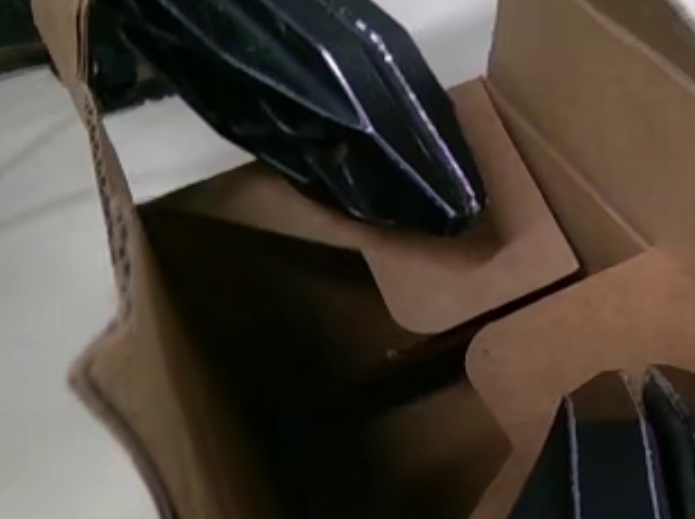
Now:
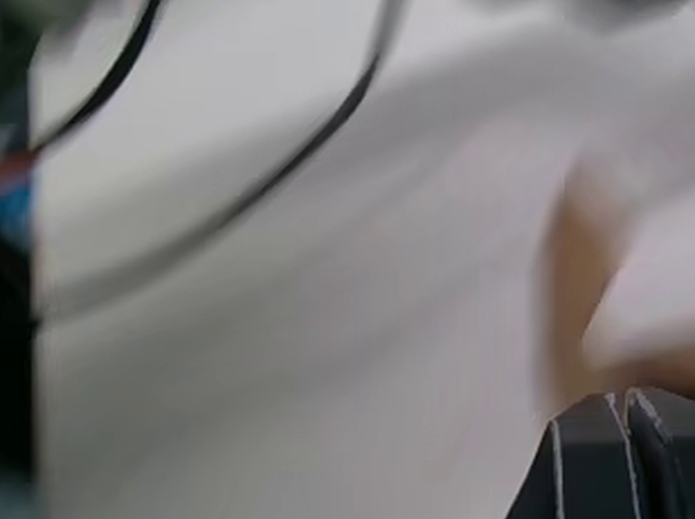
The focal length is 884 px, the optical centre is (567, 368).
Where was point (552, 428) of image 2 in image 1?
on the gripper
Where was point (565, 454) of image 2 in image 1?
on the gripper
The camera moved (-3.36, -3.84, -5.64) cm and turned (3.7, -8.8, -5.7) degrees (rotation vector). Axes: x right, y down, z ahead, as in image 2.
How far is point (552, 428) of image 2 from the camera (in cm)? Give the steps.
In image 1: it moves with the camera, so can't triangulate
Estimated depth ≈ 8.1 cm
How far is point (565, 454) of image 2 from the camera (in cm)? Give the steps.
In image 1: it moves with the camera, so can't triangulate
Estimated depth ≈ 7.5 cm
